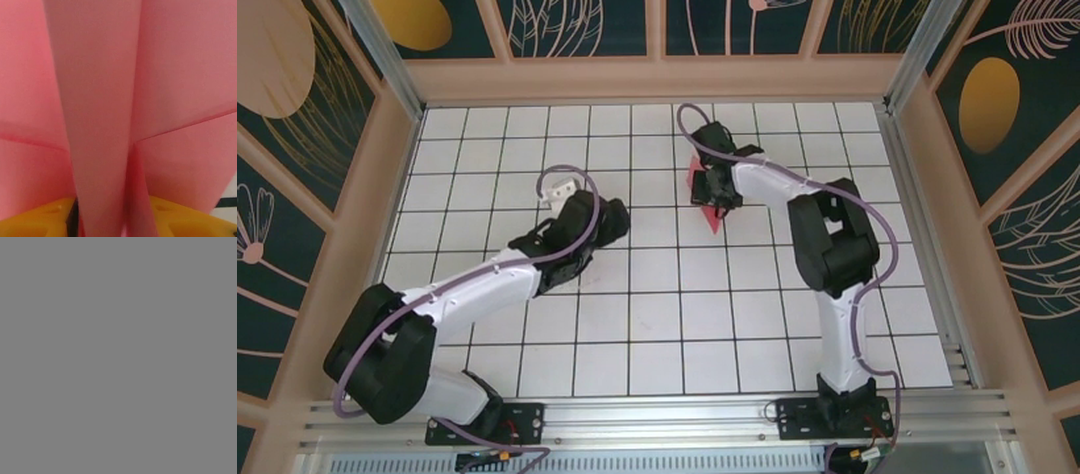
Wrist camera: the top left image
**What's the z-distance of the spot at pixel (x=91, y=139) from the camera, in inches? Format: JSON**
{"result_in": 3.2}

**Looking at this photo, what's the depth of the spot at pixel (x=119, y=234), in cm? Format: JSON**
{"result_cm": 9.3}

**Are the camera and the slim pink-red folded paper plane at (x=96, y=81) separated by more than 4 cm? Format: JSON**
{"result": true}

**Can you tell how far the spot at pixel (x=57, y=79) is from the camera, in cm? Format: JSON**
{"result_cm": 8.5}

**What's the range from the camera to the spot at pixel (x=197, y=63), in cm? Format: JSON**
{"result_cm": 8.7}

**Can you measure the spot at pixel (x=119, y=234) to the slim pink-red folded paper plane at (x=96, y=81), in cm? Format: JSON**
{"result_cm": 5.9}

